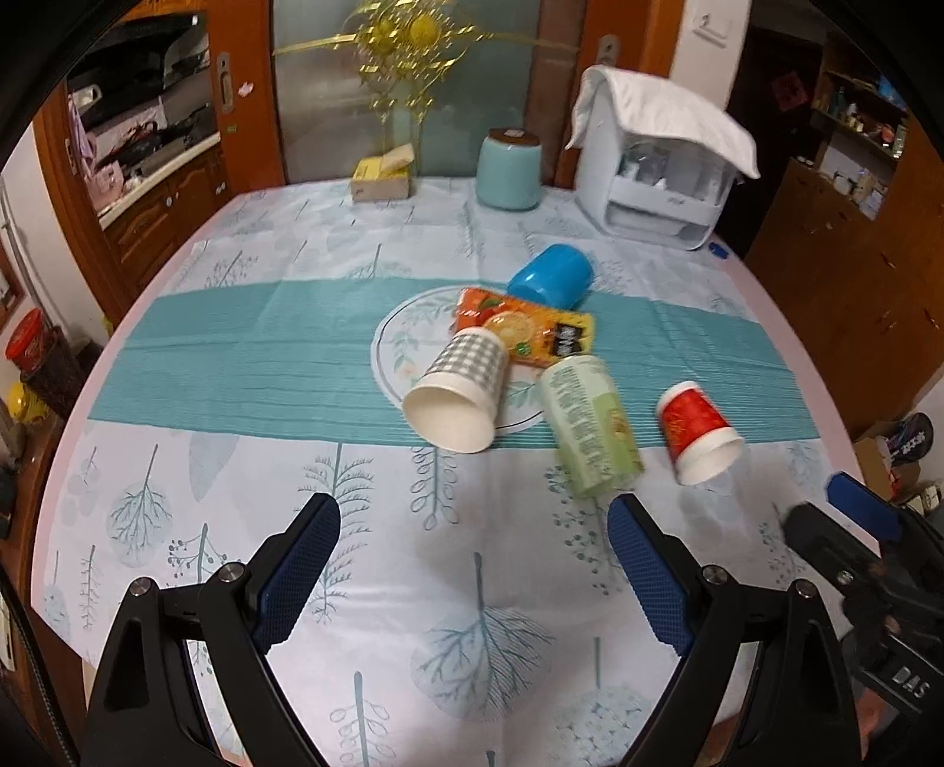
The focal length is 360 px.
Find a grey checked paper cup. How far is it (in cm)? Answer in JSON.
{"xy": [450, 406], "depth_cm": 26.1}
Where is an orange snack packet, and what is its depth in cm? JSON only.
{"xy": [538, 337], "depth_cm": 31.2}
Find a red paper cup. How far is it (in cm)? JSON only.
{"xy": [702, 441], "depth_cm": 25.1}
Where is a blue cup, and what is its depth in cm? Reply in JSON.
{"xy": [555, 278], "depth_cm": 36.1}
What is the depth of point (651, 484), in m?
0.29
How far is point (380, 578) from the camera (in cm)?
23.0
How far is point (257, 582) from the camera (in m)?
0.07
